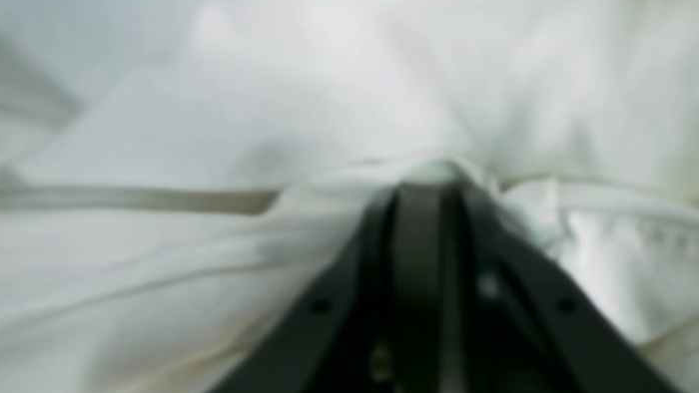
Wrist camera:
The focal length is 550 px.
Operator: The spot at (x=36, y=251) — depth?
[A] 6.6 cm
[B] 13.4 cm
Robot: B
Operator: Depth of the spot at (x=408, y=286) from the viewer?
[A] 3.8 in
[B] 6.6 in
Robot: A
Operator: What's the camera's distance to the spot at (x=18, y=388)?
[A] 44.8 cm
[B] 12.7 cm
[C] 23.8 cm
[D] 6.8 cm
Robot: B
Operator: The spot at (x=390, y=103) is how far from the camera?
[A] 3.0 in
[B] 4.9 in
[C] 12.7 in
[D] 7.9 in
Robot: B
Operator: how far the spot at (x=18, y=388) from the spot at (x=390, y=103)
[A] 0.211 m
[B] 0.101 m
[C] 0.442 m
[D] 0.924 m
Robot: B
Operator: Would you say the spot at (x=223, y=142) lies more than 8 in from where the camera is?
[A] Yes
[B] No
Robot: B
